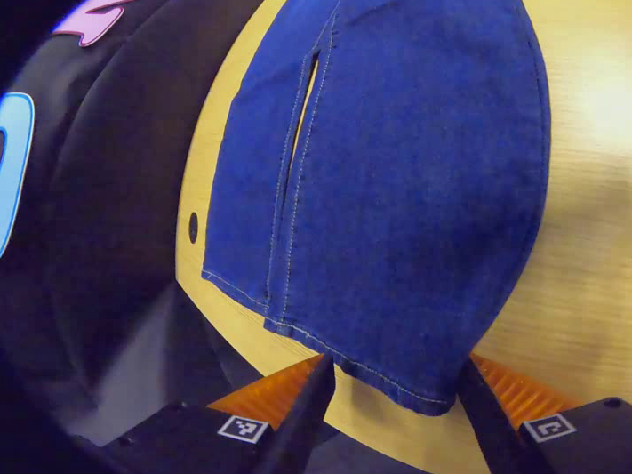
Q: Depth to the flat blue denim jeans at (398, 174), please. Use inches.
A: 6.2 inches, roughly.
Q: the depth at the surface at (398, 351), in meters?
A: It's 0.155 meters away.
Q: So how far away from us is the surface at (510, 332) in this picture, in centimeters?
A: Maybe 11.1 centimeters.
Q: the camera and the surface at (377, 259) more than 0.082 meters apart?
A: yes
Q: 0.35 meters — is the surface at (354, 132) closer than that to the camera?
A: yes
